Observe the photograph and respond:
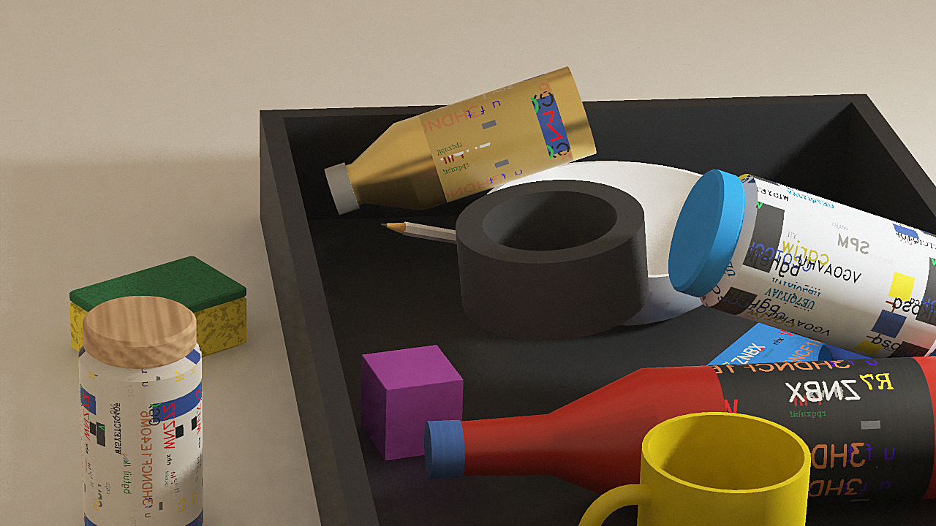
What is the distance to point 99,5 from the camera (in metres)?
2.187

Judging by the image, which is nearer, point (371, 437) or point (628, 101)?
point (371, 437)

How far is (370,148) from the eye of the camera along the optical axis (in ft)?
5.670

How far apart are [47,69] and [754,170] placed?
0.543 metres

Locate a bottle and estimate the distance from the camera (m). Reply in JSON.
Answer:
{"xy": [818, 402], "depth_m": 1.460}

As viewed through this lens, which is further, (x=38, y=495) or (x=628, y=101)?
(x=628, y=101)

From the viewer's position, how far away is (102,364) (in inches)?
55.03

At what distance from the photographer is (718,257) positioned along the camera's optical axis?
1.475 metres

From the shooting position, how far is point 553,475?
4.819ft

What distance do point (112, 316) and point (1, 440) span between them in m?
0.170

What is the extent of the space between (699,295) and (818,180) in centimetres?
38.6

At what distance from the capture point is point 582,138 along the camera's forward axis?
171.5 centimetres

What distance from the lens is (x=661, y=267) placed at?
175.6 centimetres

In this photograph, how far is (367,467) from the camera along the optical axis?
4.999ft

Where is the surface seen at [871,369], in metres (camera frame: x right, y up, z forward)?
(0.212, -0.056, 1.480)

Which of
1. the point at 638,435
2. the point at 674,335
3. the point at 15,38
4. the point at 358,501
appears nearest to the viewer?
the point at 358,501

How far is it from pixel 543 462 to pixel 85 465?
235mm

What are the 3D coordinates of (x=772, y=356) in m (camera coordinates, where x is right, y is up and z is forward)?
(0.179, -0.055, 1.659)
